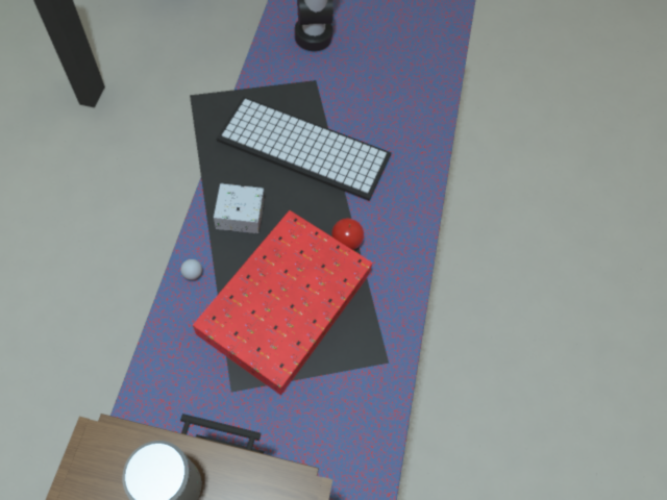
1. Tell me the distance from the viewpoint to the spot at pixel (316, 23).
4.7 feet.
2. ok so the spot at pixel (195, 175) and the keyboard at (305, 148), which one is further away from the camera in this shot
The spot at pixel (195, 175).
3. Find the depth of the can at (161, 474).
2.0 feet.
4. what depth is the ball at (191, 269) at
3.8 feet.
